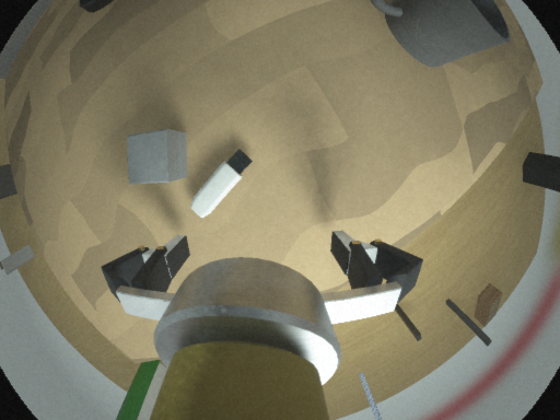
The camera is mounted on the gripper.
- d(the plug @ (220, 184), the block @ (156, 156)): 4.4cm
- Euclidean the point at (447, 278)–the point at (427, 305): 32.5cm
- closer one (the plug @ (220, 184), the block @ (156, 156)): the block
